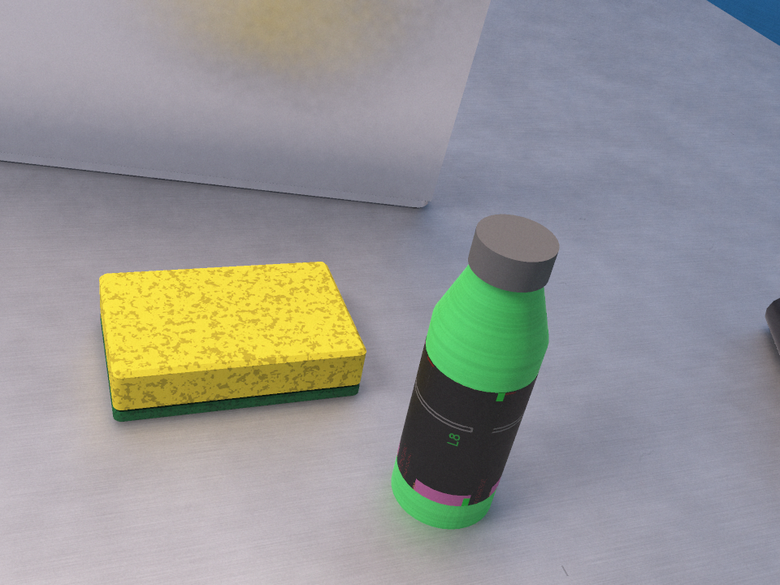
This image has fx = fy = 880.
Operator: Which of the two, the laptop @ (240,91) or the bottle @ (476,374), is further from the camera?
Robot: the laptop
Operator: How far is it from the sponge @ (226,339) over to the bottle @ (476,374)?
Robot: ~13.2 cm
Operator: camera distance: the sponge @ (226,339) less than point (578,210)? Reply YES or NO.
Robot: YES
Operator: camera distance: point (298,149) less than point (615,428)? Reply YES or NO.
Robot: NO
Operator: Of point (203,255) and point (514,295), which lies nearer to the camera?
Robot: point (514,295)
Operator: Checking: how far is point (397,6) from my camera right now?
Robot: ~46.3 cm
